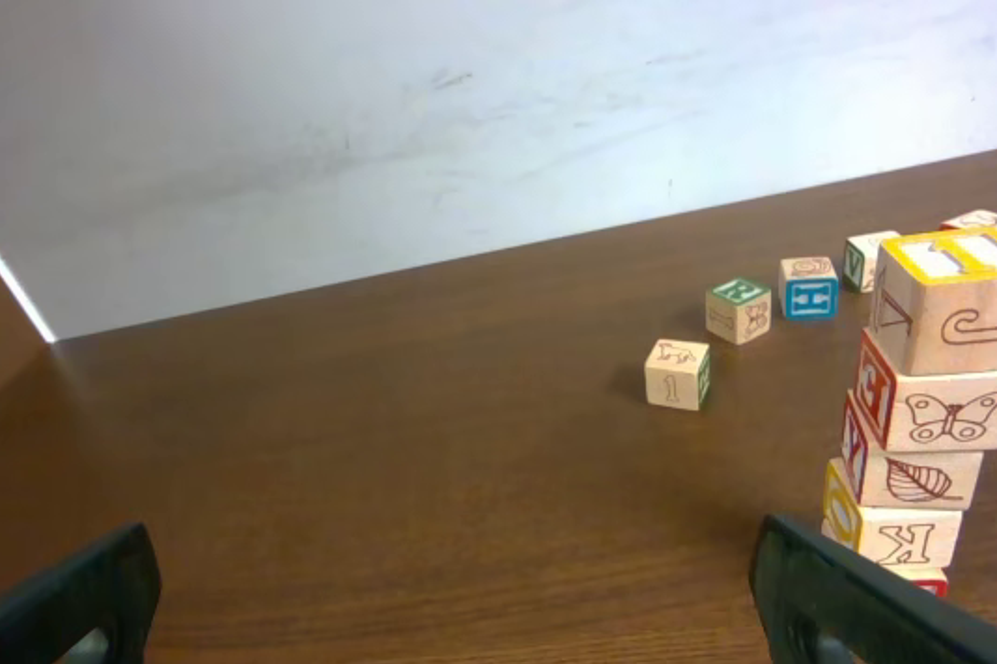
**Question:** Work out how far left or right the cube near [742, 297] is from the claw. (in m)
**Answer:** right by 0.183

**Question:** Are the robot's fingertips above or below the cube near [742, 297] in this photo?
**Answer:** below

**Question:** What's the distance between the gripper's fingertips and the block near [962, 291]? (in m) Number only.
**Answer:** 0.153

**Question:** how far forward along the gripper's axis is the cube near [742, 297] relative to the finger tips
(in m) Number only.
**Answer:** 0.292

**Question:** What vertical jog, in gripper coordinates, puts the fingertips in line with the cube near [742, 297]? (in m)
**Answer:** down by 0.077

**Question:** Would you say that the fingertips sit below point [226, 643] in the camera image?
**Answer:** no

